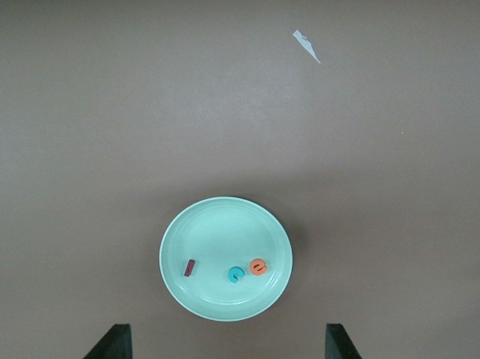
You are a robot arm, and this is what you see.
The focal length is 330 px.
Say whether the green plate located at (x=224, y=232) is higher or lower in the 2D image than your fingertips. higher
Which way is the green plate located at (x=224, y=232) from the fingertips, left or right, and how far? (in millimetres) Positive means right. -30
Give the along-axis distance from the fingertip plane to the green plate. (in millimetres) 335
